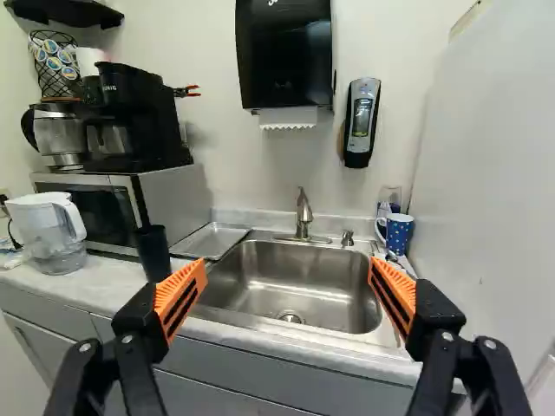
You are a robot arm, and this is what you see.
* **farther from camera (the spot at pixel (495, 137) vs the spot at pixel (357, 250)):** the spot at pixel (357, 250)
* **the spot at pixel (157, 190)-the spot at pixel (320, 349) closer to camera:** the spot at pixel (320, 349)
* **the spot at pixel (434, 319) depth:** 10.9 cm
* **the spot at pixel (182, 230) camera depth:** 86.8 cm
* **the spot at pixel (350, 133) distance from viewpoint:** 75.8 cm
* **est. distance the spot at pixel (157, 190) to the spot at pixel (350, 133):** 72.3 cm
